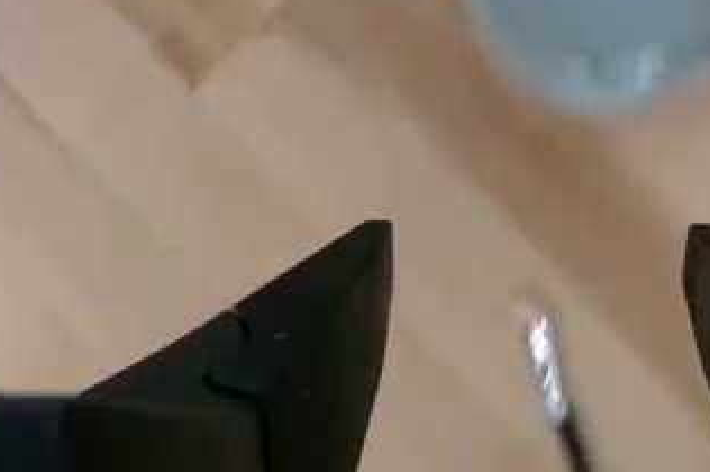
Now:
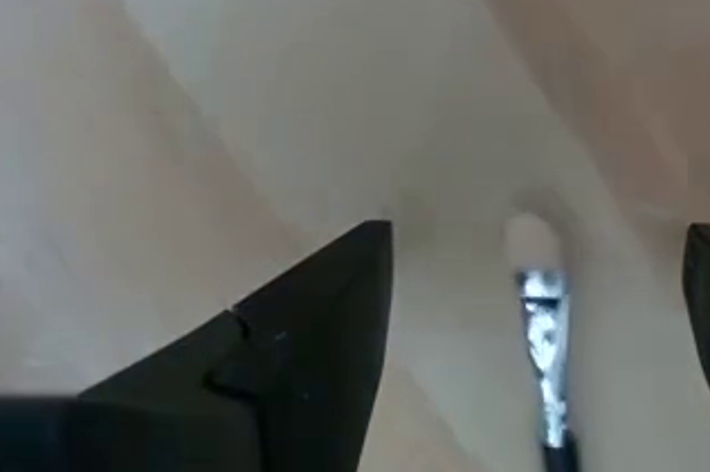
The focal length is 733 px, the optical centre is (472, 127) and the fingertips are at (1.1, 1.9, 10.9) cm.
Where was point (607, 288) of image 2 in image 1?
[576, 335]
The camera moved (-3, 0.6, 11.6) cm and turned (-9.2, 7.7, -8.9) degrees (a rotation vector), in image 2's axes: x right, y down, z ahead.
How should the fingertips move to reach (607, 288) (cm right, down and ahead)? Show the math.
Same point in image 1: (576, 335)
Lens distortion: small
Corrected for the turn = (576, 335) rotated by (9.2, -7.7, 8.9) degrees = (452, 217)
Disparity in x = 452 - 607 = -155 px
Pixels from centre = 452 - 472 = -20 px
Depth = (focal length * move right - pixels from centre * move ahead) / disparity = (733 * (-3) - (-20) * 11.6) / (-155) = (-2199 - (-232)) / (-155) = -1967 / (-155) = 12.7 cm
Right of the camera = (x - centre x) * depth / focal length = (607 - 472) * 12.7 / 733 = 2.3 cm
Down from the camera = (y - centre y) * depth / focal length = (288 - 127) * 12.7 / 733 = 2.8 cm
From the fingertips = (right, down, depth) - fingertips = (2.3, 2.8, 12.7) - (1.1, 1.9, 10.9) = (1.2, 0.9, 1.8) cm
Between the fingers? maybe
